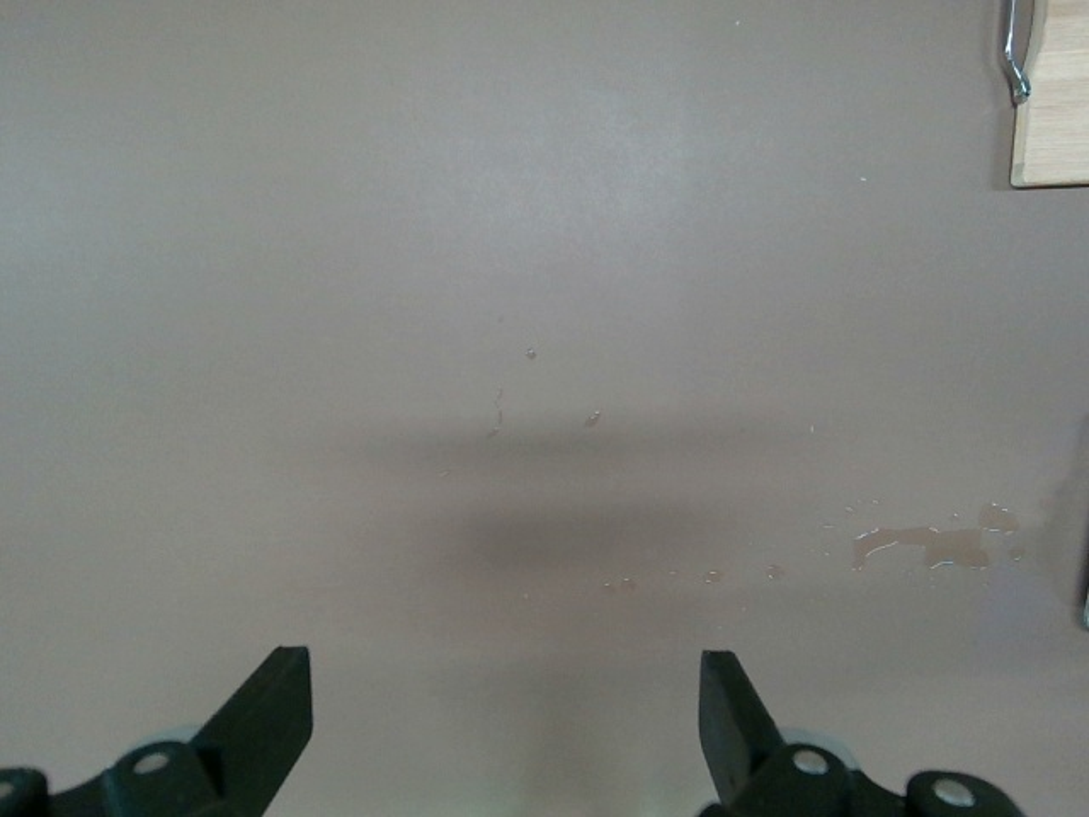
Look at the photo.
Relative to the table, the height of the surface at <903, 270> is 0.0 cm.
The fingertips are 40.2 cm off the table.
